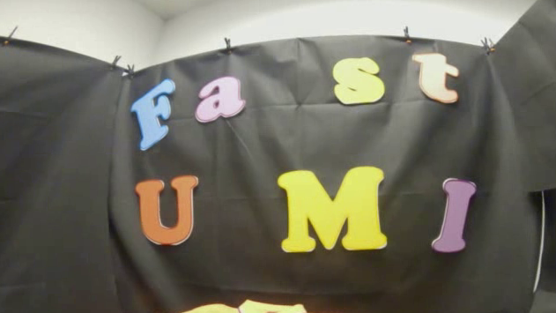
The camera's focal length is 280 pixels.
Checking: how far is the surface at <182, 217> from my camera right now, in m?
approximately 1.047 meters
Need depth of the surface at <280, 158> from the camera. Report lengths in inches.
approximately 38.8 inches
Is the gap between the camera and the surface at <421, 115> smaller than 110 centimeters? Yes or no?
yes
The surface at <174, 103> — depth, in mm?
approximately 1196 millimeters
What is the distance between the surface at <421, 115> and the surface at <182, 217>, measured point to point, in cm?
approximately 97.8 centimeters
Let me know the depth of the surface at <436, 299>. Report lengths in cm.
approximately 74.8 centimeters
